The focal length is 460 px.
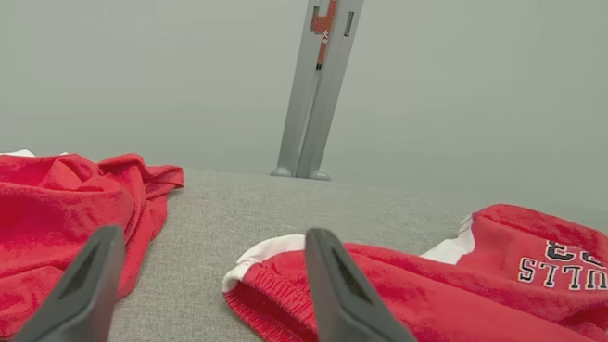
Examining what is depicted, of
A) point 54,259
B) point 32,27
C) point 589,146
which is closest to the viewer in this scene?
point 54,259

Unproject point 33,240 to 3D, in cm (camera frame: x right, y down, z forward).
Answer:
(-16.1, 4.1, 24.4)

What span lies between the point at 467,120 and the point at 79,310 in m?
0.817

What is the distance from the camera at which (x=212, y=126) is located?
2.419 ft

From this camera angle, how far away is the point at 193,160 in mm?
754

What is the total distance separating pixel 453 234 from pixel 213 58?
44.6cm

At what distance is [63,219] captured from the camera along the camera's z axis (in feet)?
0.791

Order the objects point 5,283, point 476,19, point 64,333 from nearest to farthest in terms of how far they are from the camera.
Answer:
point 64,333 < point 5,283 < point 476,19

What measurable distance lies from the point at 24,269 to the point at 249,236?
0.165m

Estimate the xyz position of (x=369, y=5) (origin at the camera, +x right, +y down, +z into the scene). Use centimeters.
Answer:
(8.9, -23.7, 71.5)

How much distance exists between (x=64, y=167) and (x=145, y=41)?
43.5 centimetres

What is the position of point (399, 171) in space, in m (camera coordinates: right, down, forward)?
(0.159, 0.004, 0.844)

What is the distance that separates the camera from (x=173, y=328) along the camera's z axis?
0.238 metres

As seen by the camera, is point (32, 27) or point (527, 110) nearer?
point (32, 27)

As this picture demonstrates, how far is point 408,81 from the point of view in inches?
30.53

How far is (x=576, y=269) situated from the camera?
0.988 feet

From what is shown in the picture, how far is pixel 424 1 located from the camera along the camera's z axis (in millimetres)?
728

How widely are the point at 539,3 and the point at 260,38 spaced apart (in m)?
0.405

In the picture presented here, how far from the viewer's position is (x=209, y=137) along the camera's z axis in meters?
0.744

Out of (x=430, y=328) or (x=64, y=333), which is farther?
(x=430, y=328)

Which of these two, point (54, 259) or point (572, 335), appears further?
point (572, 335)

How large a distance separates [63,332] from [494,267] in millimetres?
304

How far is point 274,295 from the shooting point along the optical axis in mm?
244
